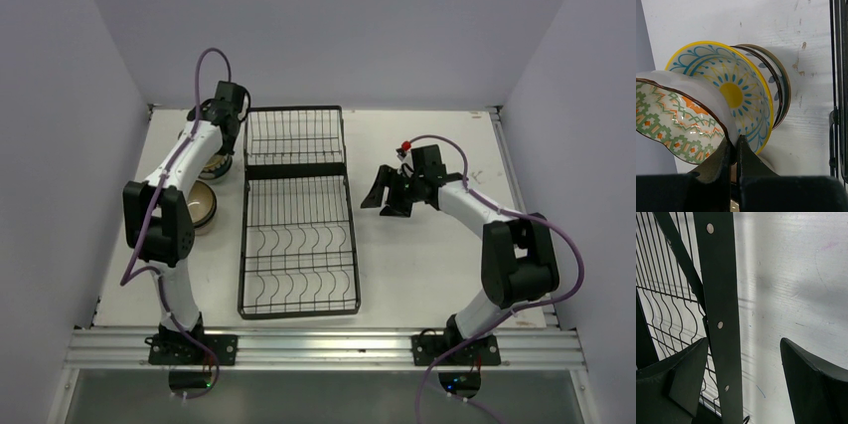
In the actual world, the round yellow-rimmed bowl at <730, 93> is how far from the scalloped white ceramic bowl at <673, 119> (cm)? Answer in JSON.
Answer: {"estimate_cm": 6.4}
For this image, determine the depth of the spot at pixel <653, 127>. Answer in cm. Answer in JSON.
Answer: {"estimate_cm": 16.4}
How far are the spot at pixel <714, 143> and the spot at pixel <653, 127> from each other (cm)? Answer in JSON.
Answer: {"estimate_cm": 6.1}
